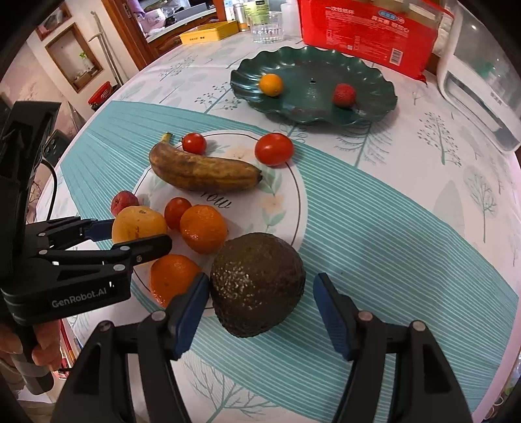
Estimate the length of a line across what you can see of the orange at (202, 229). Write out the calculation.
Real span ≈ 3.5 cm
Edge pixels: (187, 245), (219, 213)
Apparent span = √((219 - 187)² + (245 - 213)²) = 45 px
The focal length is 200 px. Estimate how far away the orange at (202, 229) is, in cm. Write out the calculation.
Depth = focal length × real span / apparent span = 200 × 3.5 / 45 = 15.6 cm
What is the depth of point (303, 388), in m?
0.119
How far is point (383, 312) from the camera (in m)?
0.132
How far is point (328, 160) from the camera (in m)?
0.188
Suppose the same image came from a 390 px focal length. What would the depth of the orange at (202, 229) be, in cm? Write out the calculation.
Depth = focal length × real span / apparent span = 390 × 3.5 / 45 = 30.3 cm
